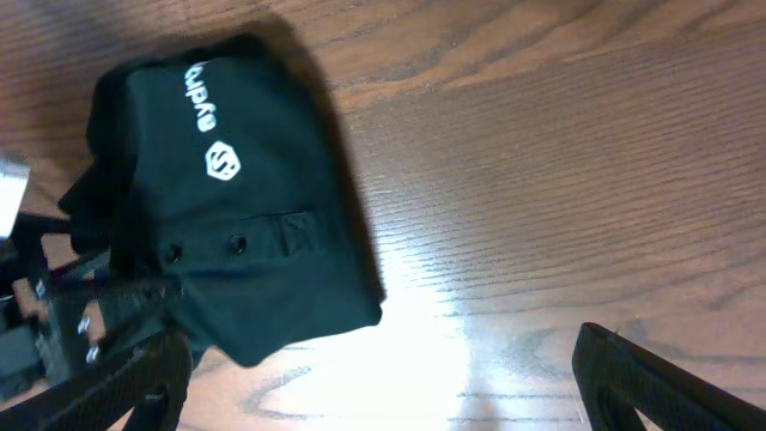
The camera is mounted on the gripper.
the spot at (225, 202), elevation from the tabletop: 2.0 in
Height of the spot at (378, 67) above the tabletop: 0.0 in
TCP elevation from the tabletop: 7.5 in
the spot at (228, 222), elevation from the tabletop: 2.1 in
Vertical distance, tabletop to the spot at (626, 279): 0.0 in
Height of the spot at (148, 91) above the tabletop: 1.9 in
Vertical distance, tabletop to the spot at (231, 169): 1.9 in
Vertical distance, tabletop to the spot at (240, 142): 1.8 in
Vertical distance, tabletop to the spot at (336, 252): 1.3 in
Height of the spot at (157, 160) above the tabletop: 2.0 in
